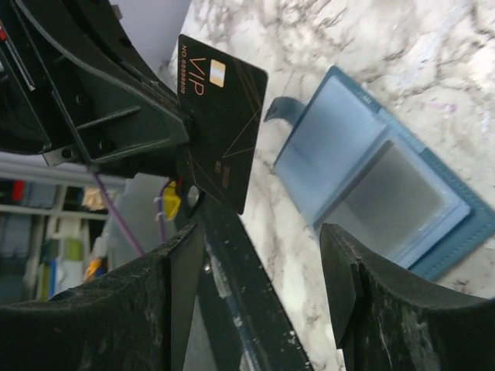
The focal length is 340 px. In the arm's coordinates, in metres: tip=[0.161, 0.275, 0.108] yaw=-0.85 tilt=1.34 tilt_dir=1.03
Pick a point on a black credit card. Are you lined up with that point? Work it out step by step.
Black credit card: at (221, 84)
Going straight down, the gripper lands at: (382, 244)
Gap right in the picture ~ -0.001 m
Gap up in the picture ~ 0.067 m
Picture right, in the arm's axes = (cos(yaw), sin(yaw)) = (cos(-0.85), sin(-0.85)) = (0.660, -0.751)
Picture up, in the arm's axes = (-sin(yaw), cos(yaw)) = (0.751, 0.660)
Move = gap right * picture right + gap up * picture up = -0.001 * (0.660, -0.751) + 0.067 * (0.751, 0.660) = (0.050, 0.045) m
Target = tip + move = (0.161, 0.275) + (0.050, 0.045) = (0.211, 0.320) m
Length of the move = sqrt(0.050**2 + 0.045**2) = 0.067 m
Lined up (within 0.02 m)? 0.067 >= 0.02, so no
